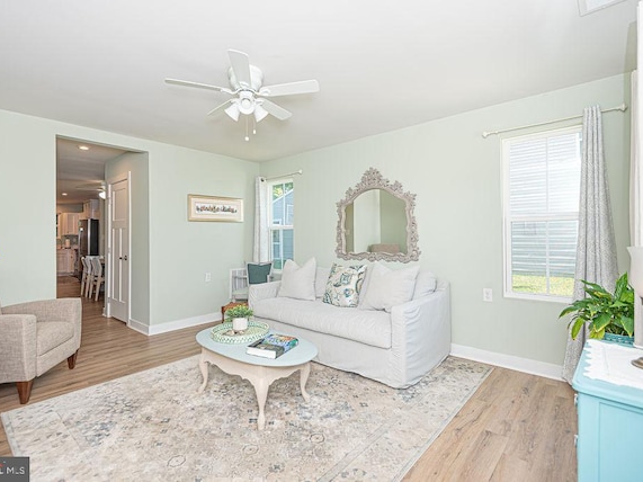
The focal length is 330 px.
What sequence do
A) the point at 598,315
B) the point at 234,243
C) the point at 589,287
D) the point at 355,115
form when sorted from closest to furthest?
the point at 598,315, the point at 589,287, the point at 355,115, the point at 234,243

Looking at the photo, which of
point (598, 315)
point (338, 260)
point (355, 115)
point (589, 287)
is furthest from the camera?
point (338, 260)

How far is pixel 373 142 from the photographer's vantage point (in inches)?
155

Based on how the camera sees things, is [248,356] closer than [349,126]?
Yes

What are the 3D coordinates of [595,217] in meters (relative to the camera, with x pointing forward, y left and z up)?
(2.56, -2.04, 0.17)

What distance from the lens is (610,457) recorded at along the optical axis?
40.0 inches

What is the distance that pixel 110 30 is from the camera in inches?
74.8

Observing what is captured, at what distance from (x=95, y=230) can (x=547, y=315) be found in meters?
10.2

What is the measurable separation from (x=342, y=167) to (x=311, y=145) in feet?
1.69

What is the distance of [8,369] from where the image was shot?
7.69ft

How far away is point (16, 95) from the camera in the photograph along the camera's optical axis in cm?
273

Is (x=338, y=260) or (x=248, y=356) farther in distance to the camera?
(x=338, y=260)

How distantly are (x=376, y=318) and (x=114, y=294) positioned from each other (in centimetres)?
410

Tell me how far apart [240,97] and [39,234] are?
266 centimetres

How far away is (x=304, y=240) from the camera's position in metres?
4.69

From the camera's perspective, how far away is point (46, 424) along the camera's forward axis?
2082 mm

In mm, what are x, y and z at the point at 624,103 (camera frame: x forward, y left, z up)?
(2544, -2242, 1023)

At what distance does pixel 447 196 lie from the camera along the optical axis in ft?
11.2

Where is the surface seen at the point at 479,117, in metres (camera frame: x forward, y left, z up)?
(3.22, -1.49, 1.17)

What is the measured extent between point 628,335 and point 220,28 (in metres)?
2.76

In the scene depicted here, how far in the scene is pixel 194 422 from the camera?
2.12 m

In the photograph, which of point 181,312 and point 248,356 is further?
point 181,312

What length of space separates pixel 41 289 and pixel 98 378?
1.28 metres
